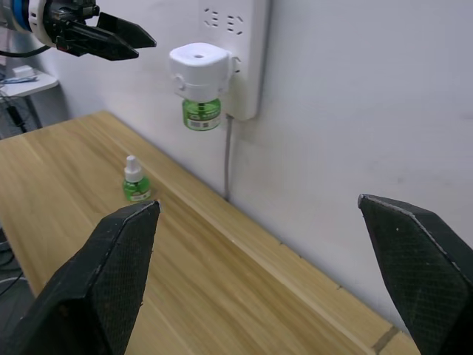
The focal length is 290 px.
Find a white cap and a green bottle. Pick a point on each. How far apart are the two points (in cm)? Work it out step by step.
White cap: pixel (134, 170), depth ~ 47.5 cm
Green bottle: pixel (137, 186), depth ~ 48.8 cm
Difference across the image ~ 2.7 cm
Depth difference = 48.8 - 47.5 = 1.3 cm
Distance = sqrt(difference across the image**2 + depth difference**2) = sqrt(2.7**2 + 1.3**2) = 3.0 cm
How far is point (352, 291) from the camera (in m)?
0.401
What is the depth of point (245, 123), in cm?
41.3
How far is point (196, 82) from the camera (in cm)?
29.9
